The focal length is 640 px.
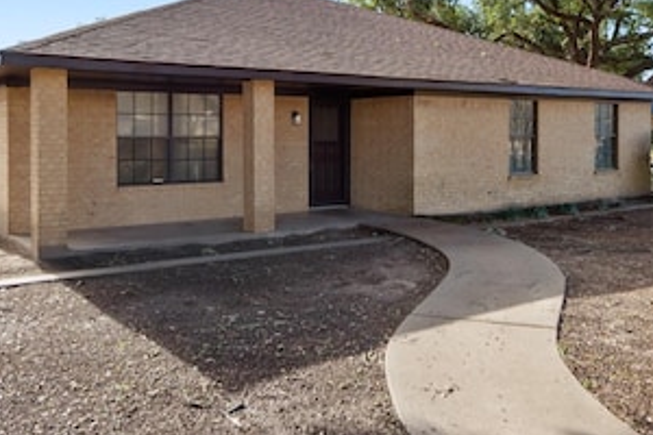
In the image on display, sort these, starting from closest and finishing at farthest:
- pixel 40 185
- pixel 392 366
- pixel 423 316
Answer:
pixel 392 366
pixel 423 316
pixel 40 185

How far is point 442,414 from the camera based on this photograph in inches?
161

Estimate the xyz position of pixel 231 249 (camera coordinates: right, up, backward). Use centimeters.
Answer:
(-134, -42, -911)

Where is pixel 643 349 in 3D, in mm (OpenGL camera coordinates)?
(2599, -1062, -5263)

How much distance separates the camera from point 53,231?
28.1 ft

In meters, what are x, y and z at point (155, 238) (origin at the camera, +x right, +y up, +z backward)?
(-2.57, -0.28, -9.69)

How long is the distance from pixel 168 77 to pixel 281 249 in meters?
3.06

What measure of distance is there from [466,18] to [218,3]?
16.8 meters

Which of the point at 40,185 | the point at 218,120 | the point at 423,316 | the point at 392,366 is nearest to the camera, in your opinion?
the point at 392,366

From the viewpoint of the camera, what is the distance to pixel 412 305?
21.5 ft

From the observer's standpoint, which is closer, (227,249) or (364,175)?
(227,249)

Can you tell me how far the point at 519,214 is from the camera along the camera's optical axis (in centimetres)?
1289

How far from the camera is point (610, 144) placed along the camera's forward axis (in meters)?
15.4

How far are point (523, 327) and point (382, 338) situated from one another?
4.23 ft

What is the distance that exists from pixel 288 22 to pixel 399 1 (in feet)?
49.0

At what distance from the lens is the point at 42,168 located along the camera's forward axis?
8.29 metres

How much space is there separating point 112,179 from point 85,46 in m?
2.73

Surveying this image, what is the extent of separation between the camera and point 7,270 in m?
7.90

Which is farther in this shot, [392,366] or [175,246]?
[175,246]

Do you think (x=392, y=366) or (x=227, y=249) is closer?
(x=392, y=366)

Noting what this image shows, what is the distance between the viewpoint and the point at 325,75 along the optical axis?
9.66 meters

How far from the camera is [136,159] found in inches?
413

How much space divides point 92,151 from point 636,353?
26.9 feet
